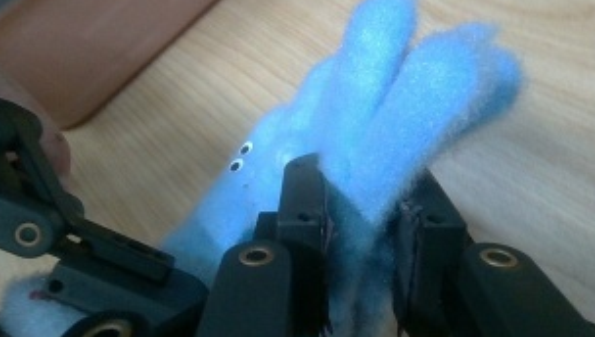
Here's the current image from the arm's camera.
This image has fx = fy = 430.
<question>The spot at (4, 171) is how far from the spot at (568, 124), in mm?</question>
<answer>The spot at (568, 124) and the spot at (4, 171) are 171 mm apart.</answer>
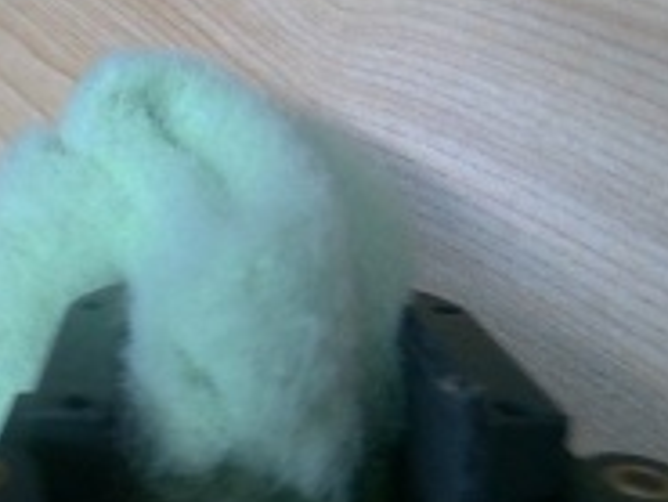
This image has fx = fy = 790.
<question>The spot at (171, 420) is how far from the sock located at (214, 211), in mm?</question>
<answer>The sock located at (214, 211) and the spot at (171, 420) are 24 mm apart.</answer>
